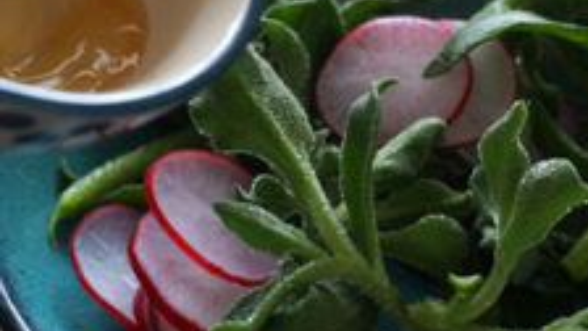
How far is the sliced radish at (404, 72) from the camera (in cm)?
44.7
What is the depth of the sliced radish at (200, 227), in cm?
41.0
